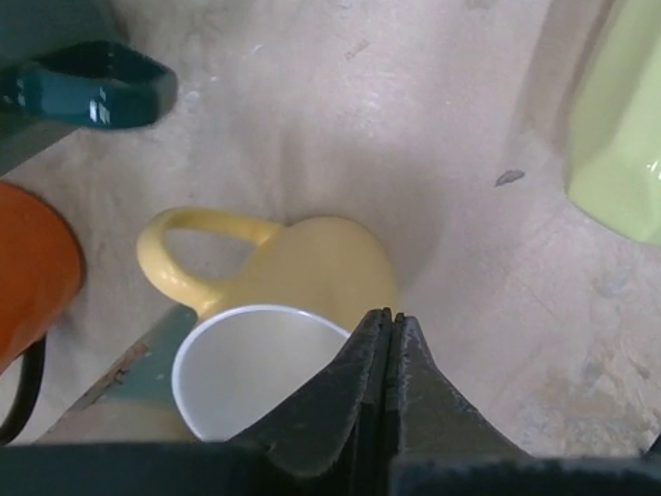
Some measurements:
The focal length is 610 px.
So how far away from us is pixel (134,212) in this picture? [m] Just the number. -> 0.326
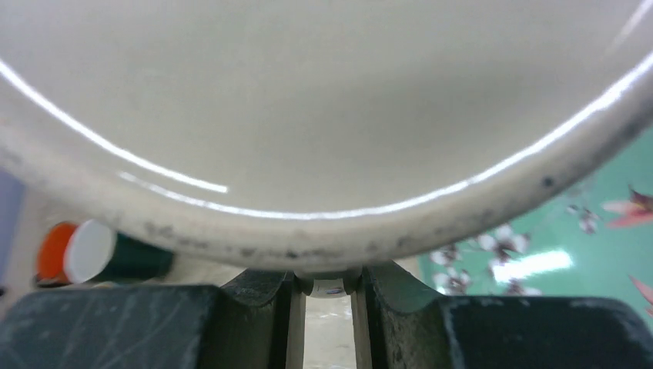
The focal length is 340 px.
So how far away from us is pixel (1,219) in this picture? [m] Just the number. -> 0.739
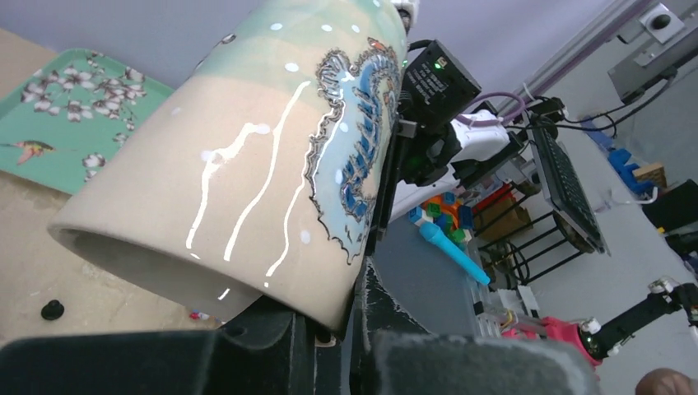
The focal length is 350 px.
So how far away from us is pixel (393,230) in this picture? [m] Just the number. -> 0.878
